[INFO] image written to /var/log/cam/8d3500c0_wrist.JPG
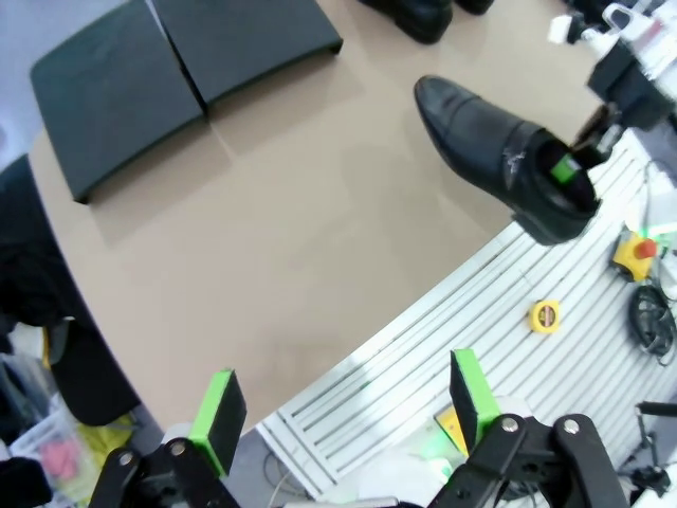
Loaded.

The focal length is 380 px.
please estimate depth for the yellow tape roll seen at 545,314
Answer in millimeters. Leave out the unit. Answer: 623
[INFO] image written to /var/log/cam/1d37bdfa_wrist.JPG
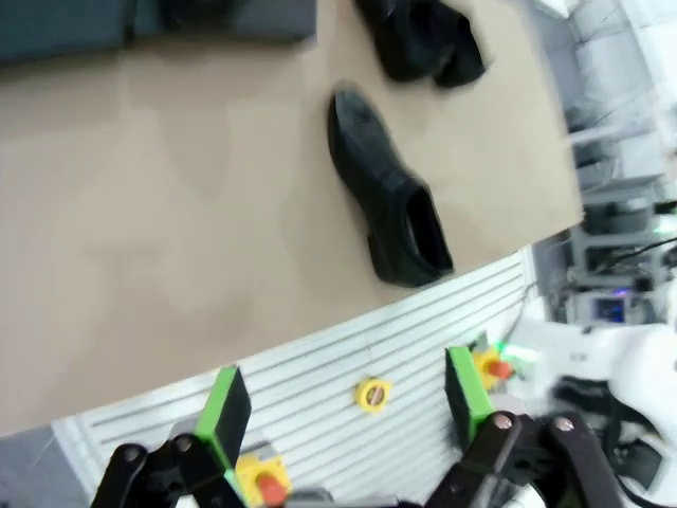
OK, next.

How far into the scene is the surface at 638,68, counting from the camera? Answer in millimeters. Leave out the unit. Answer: 2404
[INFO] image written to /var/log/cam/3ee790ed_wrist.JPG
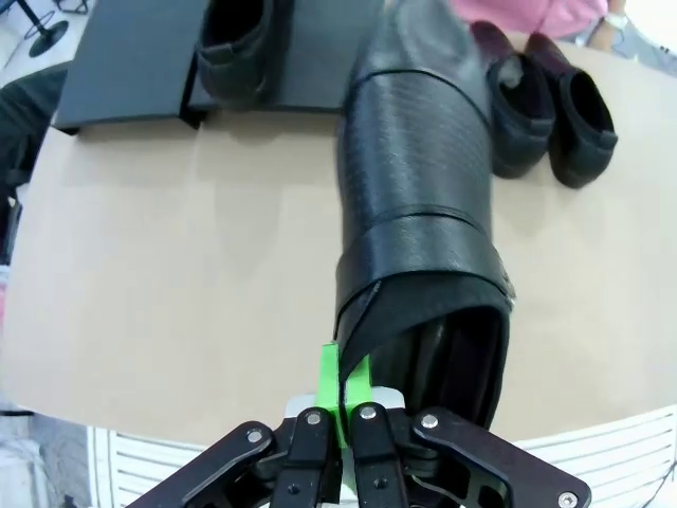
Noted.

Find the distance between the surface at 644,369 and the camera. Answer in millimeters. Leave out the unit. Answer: 369
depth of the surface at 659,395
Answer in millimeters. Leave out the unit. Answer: 358
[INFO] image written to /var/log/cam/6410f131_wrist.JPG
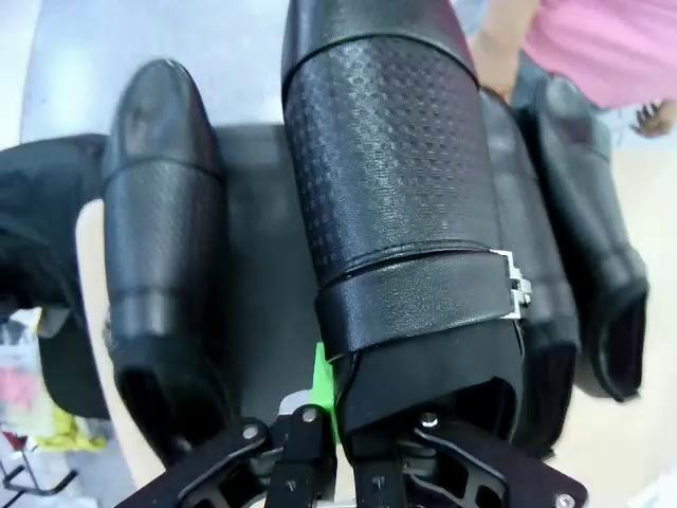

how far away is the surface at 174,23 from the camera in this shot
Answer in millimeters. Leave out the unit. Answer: 1153
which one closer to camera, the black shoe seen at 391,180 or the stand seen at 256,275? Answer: black shoe
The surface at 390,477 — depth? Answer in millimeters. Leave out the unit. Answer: 81
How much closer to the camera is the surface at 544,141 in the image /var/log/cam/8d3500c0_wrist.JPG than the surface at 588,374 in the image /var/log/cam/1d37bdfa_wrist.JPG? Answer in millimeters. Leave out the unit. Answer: 264
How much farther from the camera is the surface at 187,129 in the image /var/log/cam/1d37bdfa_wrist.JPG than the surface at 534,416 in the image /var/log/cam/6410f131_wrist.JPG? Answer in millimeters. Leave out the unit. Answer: 158
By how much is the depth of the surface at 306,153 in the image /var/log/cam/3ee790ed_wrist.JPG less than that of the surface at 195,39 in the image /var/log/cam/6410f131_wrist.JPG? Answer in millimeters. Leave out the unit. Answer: 718
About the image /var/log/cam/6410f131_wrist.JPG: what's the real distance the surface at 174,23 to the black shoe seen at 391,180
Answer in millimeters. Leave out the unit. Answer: 1501
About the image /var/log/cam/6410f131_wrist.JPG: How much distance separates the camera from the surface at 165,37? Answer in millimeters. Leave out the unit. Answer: 1152
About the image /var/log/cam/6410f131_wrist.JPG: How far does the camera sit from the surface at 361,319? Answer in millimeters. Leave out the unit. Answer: 100
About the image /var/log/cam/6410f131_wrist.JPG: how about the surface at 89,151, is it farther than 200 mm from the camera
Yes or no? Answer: Yes.
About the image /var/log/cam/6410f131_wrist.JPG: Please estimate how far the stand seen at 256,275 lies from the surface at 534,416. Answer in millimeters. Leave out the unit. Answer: 220
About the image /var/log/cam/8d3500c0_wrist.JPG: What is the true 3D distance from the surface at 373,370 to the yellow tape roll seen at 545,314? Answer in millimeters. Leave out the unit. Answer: 326
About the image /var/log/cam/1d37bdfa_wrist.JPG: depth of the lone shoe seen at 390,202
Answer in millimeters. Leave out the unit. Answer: 417
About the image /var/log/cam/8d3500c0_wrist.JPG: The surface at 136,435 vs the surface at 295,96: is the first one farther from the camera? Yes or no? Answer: Yes.
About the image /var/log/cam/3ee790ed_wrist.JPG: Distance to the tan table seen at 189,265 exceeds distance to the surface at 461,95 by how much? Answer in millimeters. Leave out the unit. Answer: 256
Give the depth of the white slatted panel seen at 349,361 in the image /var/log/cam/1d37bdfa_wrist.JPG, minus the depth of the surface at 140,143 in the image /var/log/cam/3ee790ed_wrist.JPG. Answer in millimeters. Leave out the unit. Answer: 189
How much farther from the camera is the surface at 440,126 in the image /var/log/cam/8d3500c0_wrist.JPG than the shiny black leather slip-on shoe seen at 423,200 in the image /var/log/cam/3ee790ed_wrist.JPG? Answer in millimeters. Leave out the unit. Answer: 320
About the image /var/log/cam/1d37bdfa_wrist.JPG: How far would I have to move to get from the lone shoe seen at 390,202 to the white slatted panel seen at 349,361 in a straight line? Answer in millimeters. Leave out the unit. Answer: 329
